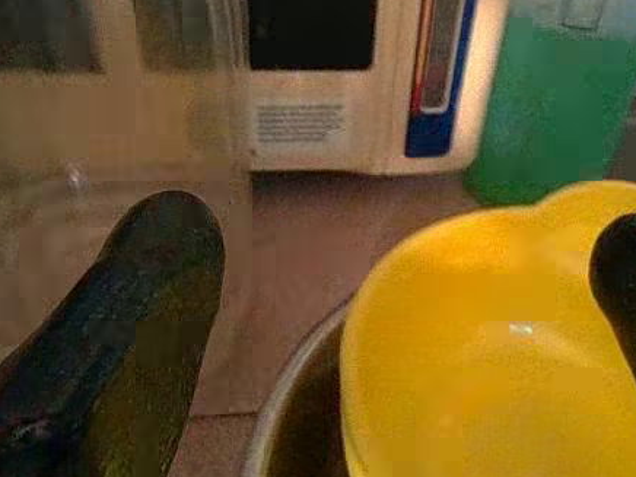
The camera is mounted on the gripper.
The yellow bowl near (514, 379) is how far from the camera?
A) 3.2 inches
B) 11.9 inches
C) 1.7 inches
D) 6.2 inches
D) 6.2 inches
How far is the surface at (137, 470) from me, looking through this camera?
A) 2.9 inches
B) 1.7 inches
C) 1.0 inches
A) 2.9 inches
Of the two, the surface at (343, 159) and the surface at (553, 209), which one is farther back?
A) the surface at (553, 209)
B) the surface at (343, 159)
B) the surface at (343, 159)
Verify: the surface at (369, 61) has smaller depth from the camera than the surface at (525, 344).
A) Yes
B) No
B) No
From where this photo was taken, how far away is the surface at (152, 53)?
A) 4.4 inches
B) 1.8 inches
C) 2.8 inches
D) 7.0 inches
D) 7.0 inches
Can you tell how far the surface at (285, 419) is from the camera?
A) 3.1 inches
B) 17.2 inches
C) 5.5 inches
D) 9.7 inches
C) 5.5 inches
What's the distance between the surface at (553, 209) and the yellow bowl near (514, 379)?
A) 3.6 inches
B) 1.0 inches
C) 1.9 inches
C) 1.9 inches
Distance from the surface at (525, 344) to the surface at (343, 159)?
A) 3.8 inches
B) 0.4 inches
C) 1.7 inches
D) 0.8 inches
A) 3.8 inches
